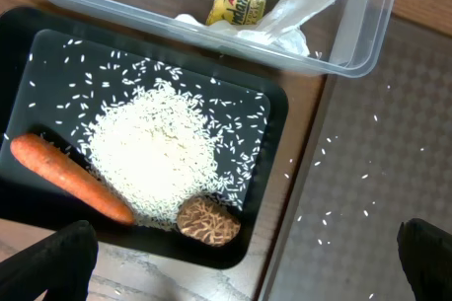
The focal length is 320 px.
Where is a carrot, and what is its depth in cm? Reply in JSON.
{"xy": [37, 154], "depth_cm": 29.7}
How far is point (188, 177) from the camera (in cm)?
33.6
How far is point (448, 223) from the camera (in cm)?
36.9
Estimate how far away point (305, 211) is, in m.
0.351
